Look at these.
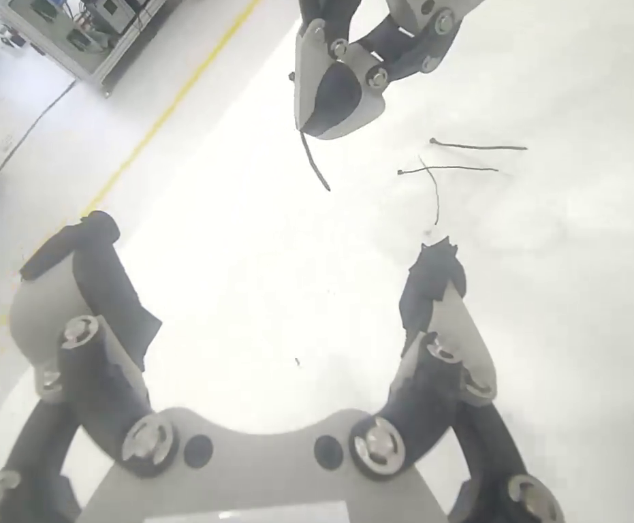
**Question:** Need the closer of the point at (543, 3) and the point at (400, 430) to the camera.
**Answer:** The point at (400, 430)

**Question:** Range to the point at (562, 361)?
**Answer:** 25 centimetres

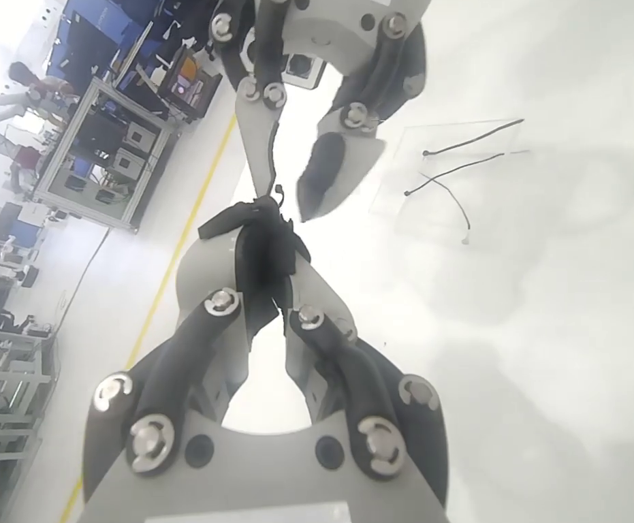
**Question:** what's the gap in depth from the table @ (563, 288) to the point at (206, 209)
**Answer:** 186 centimetres

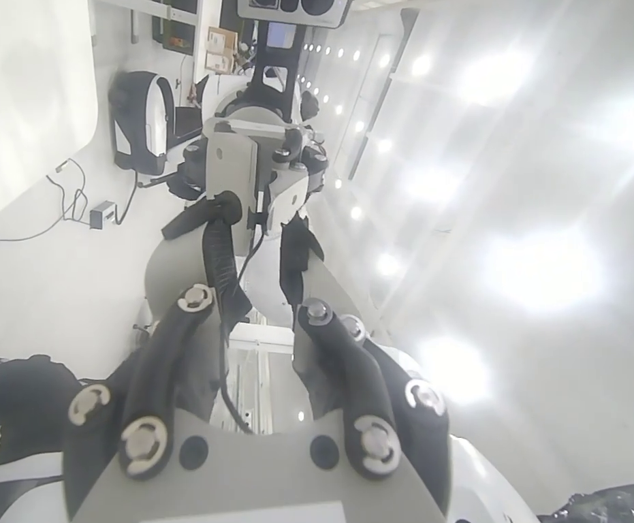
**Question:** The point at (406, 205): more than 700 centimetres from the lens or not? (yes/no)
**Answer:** No

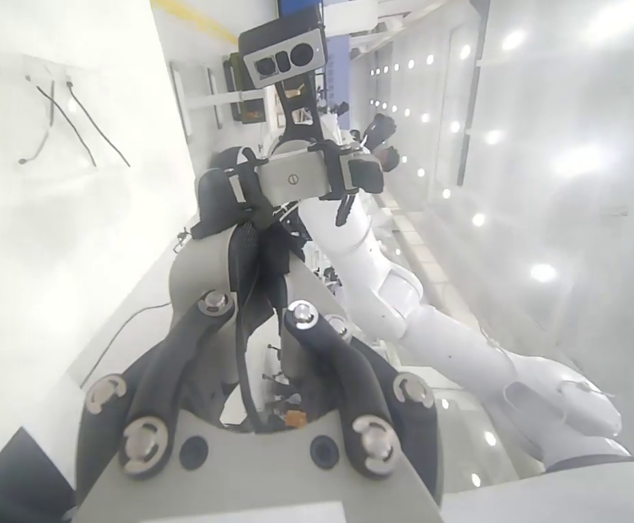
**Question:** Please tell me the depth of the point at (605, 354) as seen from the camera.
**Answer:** 432 centimetres

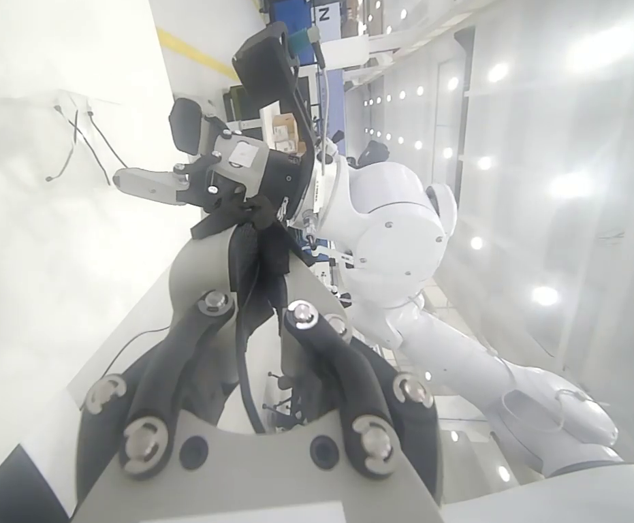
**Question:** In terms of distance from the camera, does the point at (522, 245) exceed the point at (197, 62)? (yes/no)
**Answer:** Yes

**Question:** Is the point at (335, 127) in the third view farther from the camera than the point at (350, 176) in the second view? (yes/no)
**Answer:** Yes

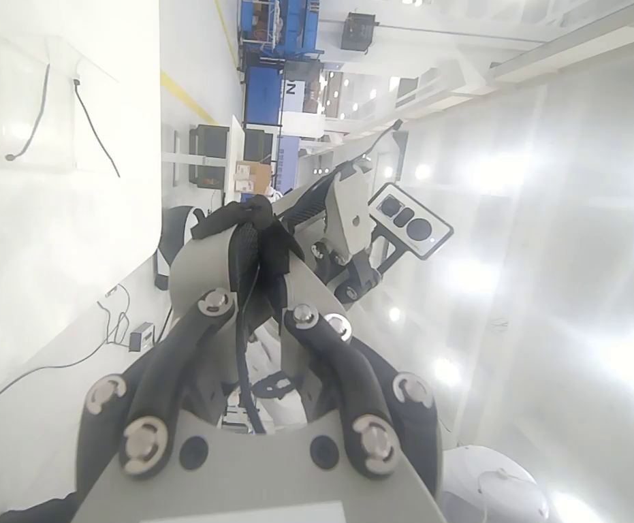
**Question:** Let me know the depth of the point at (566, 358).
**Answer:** 393 centimetres

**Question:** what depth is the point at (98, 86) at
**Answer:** 28 centimetres

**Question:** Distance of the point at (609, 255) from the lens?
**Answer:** 360 centimetres

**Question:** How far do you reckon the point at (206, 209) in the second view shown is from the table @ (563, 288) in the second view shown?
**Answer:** 214 centimetres

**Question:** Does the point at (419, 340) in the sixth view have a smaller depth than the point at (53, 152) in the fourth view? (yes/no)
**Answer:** No

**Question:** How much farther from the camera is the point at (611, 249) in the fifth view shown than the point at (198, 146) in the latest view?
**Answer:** 129 centimetres

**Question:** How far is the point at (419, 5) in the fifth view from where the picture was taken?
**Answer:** 538 centimetres

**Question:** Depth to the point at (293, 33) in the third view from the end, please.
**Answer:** 21 centimetres

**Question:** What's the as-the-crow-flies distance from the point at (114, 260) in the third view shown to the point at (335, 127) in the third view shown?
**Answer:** 550 centimetres

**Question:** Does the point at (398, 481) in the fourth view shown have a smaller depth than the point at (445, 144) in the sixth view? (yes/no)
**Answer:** Yes

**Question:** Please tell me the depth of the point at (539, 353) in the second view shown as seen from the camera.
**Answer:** 23 centimetres

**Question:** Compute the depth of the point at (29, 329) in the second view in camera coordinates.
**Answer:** 342 centimetres

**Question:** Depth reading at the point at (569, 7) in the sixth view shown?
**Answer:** 373 centimetres

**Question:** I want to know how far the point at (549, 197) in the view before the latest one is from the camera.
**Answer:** 447 centimetres

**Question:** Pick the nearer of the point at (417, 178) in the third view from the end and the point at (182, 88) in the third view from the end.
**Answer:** The point at (182, 88) in the third view from the end

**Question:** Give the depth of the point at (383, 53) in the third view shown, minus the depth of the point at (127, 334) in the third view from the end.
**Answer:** 420 centimetres

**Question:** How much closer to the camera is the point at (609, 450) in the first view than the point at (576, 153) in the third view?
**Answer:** 350 centimetres

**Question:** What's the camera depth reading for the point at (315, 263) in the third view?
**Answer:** 12 centimetres

